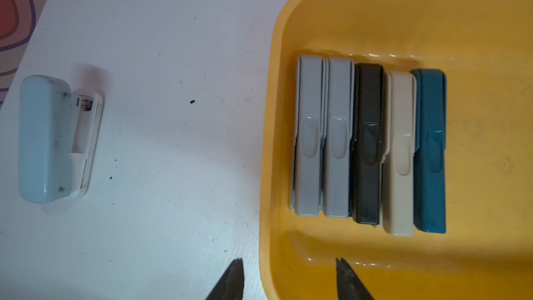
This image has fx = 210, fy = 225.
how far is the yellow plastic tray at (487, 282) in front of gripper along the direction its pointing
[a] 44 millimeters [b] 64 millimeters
b

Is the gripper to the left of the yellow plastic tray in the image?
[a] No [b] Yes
b

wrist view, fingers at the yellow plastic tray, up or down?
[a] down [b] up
a

